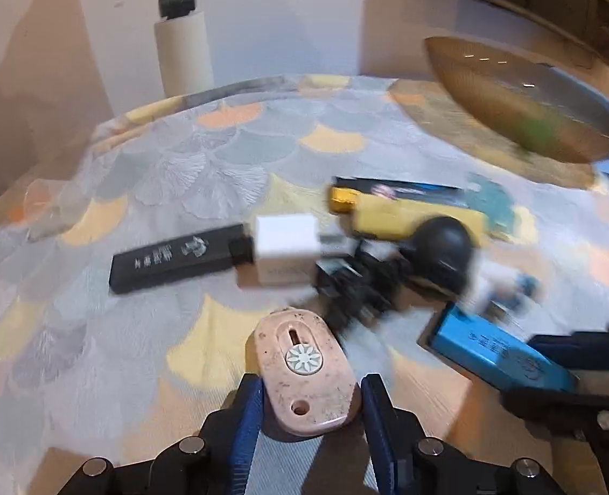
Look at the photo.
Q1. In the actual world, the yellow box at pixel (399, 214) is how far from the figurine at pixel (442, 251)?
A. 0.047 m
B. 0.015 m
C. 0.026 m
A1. A

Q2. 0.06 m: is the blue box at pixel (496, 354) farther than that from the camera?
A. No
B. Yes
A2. B

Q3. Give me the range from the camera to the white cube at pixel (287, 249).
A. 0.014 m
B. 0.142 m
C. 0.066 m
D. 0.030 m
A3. B

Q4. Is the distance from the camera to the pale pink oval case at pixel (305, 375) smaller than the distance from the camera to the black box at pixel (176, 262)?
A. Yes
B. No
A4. A

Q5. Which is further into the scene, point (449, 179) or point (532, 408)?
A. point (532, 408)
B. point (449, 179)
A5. B

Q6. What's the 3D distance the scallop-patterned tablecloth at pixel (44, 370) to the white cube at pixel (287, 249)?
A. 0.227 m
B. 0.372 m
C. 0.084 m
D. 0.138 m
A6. D

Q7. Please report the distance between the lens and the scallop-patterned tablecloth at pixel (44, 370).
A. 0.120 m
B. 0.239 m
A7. A

